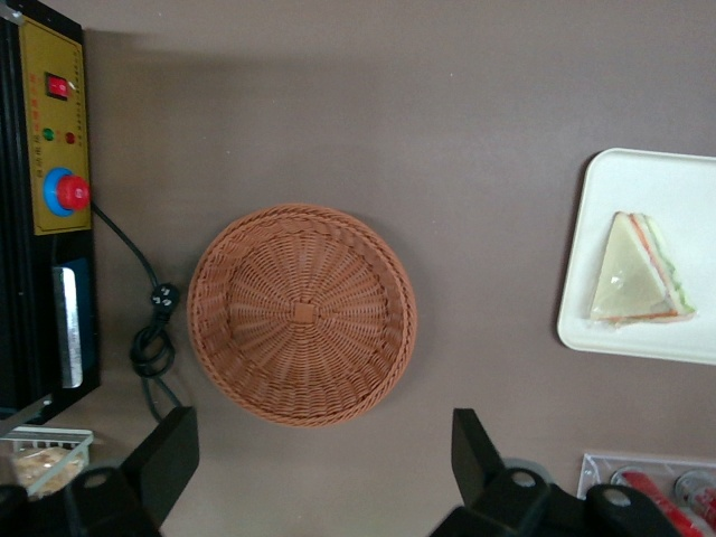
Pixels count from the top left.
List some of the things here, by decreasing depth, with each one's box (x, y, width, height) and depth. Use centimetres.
clear plastic container: [0, 426, 94, 72], 63.0 cm
clear plastic container: [576, 453, 140, 84], 62.2 cm
brown wicker basket: [188, 205, 228, 222], 58.7 cm
wrapped sandwich: [590, 211, 105, 113], 56.0 cm
white rectangular plate: [557, 149, 159, 215], 54.7 cm
black yellow control box: [0, 0, 100, 422], 51.2 cm

